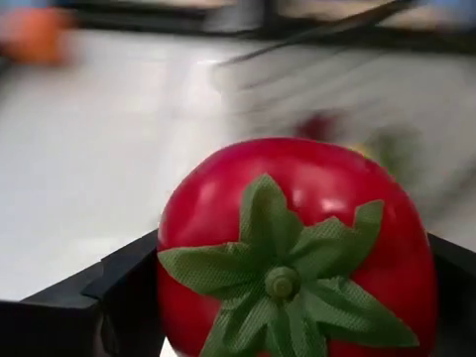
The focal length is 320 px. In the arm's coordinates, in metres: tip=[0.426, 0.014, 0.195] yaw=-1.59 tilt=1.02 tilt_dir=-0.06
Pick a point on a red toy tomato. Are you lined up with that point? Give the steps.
Red toy tomato: pixel (294, 238)
Where the gripper would land if lowered straight down: (285, 237)
Gap right in the picture ≈ -0.005 m (as if seen from straight overhead; perspective puts the point's pixel right of the landing spot)
Gap up in the picture ≈ -0.022 m
Picture right, in the arm's axes = (cos(yaw), sin(yaw)) = (cos(-1.59), sin(-1.59)) = (-0.019, -1.000)
Picture up, in the arm's axes = (-sin(yaw), cos(yaw)) = (1.000, -0.019)
Move = gap right · picture right + gap up · picture up = -0.005 · (-0.019, -1.000) + (-0.022) · (1.000, -0.019) = (-0.022, 0.005) m
New position = tip + move = (0.426, 0.014) + (-0.022, 0.005) = (0.404, 0.019) m
Length of the move = √((-0.022)² + 0.005²) = 0.023 m
Lined up (within 0.02 m)? 0.023 ≥ 0.02, so no
